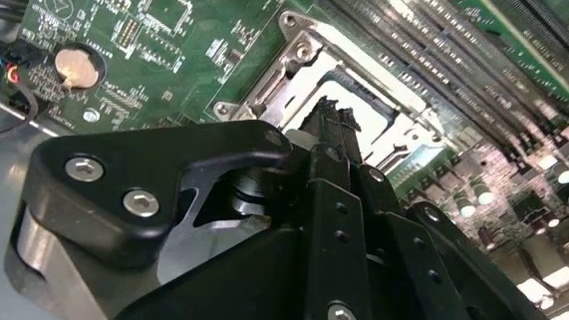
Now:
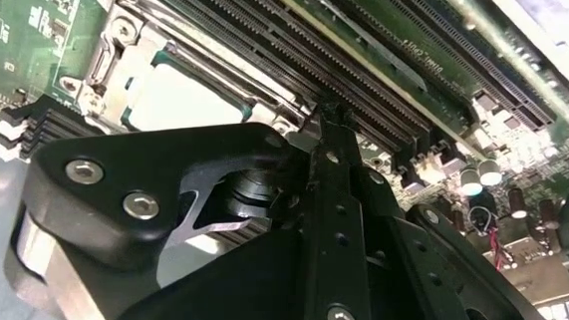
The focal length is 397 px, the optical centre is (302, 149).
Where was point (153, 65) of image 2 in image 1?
[319, 84]
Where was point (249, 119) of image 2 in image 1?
[390, 127]
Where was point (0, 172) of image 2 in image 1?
hidden
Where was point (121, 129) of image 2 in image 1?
hidden
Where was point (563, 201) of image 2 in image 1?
out of view
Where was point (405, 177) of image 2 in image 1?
[522, 167]
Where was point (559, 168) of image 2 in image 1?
out of view
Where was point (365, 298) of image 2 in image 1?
on the gripper
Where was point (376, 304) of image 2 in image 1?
on the gripper
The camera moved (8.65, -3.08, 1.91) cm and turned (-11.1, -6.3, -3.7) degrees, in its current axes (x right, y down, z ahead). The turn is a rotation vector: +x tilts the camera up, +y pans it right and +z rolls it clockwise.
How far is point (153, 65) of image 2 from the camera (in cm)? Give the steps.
Match in image 1: (319, 84)
Lens distortion: small
With the camera's turn undone = (319, 84) rotated by (11.1, 6.3, 3.7) degrees = (372, 3)
Shift in x = 372 − 153 = 219 px
Pixels from centre = 372 − 302 = 70 px
Depth = (focal length × move right − pixels from centre × move ahead) ÷ shift = (397 × 8.65 − 70 × 1.91) ÷ 219 = (3434.05 − 133.7) ÷ 219 = 3300.35 ÷ 219 = 15.1 cm
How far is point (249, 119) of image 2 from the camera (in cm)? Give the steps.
Match in image 1: (390, 127)
Lens distortion: small
With the camera's turn undone = (390, 127) rotated by (11.1, 6.3, 3.7) degrees = (445, 54)
Shift in x = 445 − 249 = 196 px
Pixels from centre = 445 − 302 = 143 px
Depth = (focal length × move right − pixels from centre × move ahead) ÷ shift = (397 × 8.65 − 143 × 1.91) ÷ 196 = (3434.05 − 273.13) ÷ 196 = 3160.92 ÷ 196 = 16.1 cm
